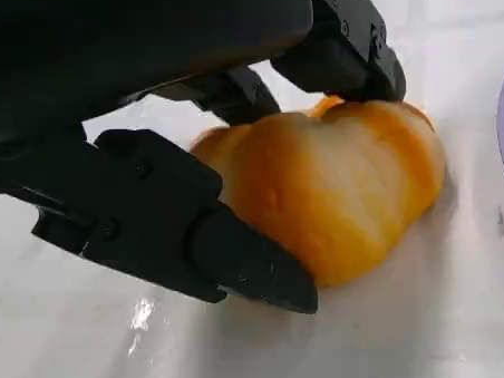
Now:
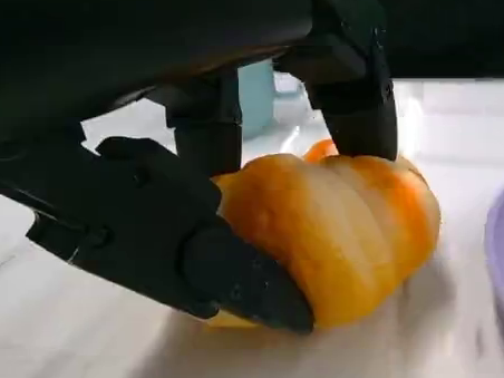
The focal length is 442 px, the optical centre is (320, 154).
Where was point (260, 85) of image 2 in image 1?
out of view
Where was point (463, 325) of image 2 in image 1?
[484, 210]
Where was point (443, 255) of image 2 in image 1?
[461, 138]
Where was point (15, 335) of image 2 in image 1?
[85, 285]
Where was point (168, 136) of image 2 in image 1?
hidden
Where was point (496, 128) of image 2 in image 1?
out of view
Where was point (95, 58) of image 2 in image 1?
on the gripper
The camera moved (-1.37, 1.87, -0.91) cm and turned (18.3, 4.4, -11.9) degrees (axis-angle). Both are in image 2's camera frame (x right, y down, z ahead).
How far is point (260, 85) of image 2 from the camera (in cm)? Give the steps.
In image 1: out of view, so can't triangulate
Depth: about 31.1 cm
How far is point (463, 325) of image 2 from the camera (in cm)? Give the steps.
In image 1: (484, 210)
Lens distortion: small
Without the rotation = (484, 210) rotated by (-18.3, -4.4, 11.9) degrees = (430, 394)
Disparity in y = 394 - 325 = 69 px
Pixels from centre = 394 - 154 = 240 px
Depth = (focal length * move down - pixels from centre * move ahead) / disparity = (442 * 1.87 - 240 * (-0.91)) / 69 = (826.54 - (-218.4)) / 69 = 1044.94 / 69 = 15.1 cm
